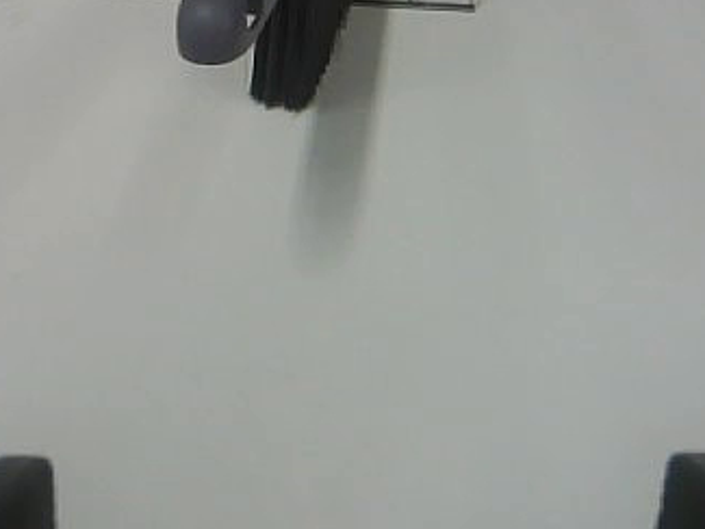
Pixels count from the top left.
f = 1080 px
Question: quick q: pixel (x=224, y=510) farther from cam than pixel (x=641, y=128)?
A. Yes B. No
Answer: B

Question: quick q: pixel (x=176, y=248) farther from cam than pixel (x=601, y=40)?
A. Yes B. No
Answer: B

Question: quick q: pixel (x=313, y=55) farther from cam than pixel (x=124, y=378)?
A. Yes B. No
Answer: A

Question: Give me the range from the camera to pixel (x=558, y=510).
A. 0.404 m B. 0.843 m C. 0.279 m D. 0.583 m
Answer: A

Question: Straight-line distance, pixel (x=313, y=55) to pixel (x=124, y=378)?
A. 0.386 m B. 0.064 m C. 0.212 m D. 0.117 m
Answer: C

